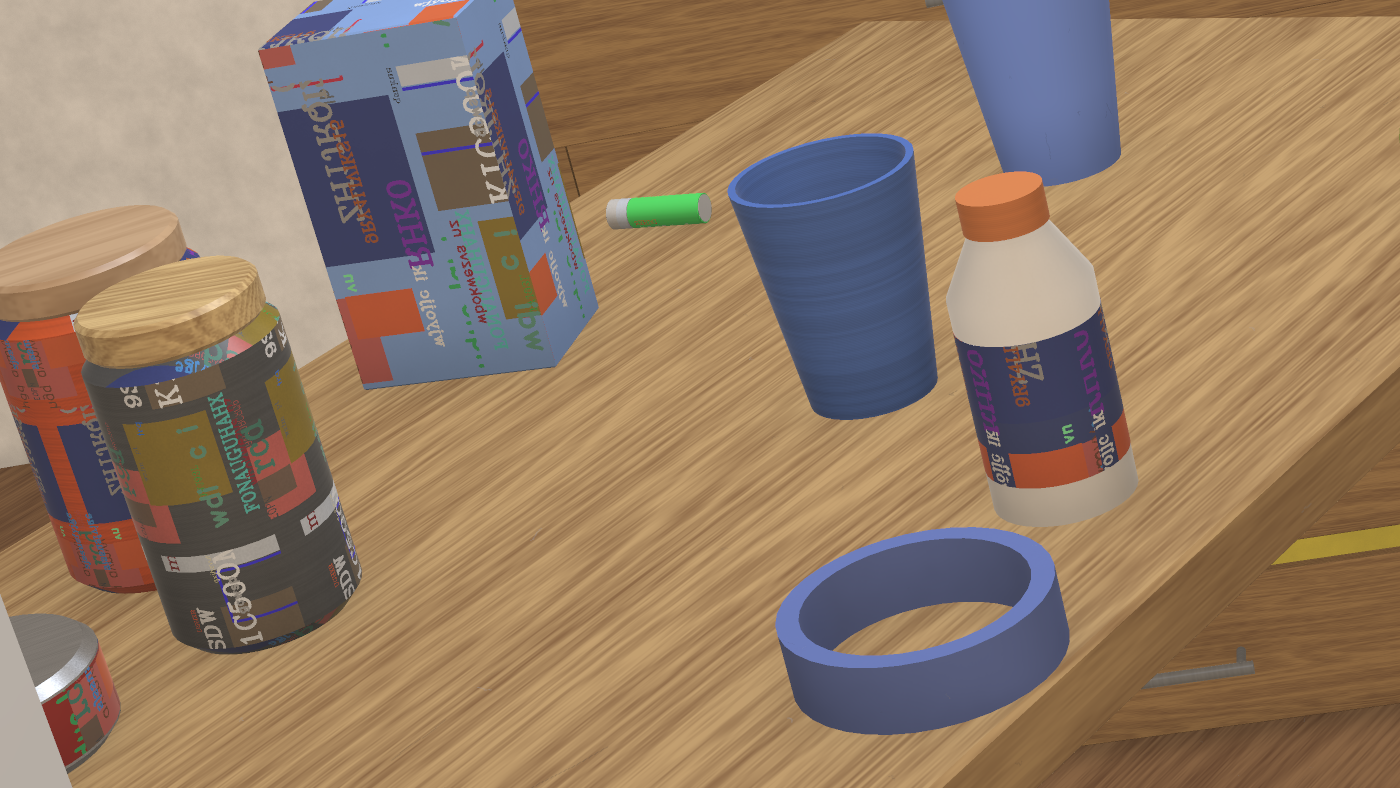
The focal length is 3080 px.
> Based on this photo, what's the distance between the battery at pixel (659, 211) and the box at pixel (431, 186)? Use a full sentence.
The real-world distance between the battery at pixel (659, 211) and the box at pixel (431, 186) is approximately 0.6 feet.
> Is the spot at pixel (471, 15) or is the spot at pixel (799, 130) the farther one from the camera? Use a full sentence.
Of the two, the spot at pixel (471, 15) and the spot at pixel (799, 130), the farther is the spot at pixel (799, 130).
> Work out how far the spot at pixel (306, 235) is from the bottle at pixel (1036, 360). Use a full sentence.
Between the spot at pixel (306, 235) and the bottle at pixel (1036, 360), the distance is 8.9 feet.
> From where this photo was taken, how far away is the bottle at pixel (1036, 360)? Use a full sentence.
Relative to the camera, the bottle at pixel (1036, 360) sits at a depth of 3.4 feet.
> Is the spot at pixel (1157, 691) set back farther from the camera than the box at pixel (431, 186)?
yep
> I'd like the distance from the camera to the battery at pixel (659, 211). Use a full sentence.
The battery at pixel (659, 211) is at a depth of 4.7 feet.
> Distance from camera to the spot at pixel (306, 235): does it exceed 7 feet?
yep
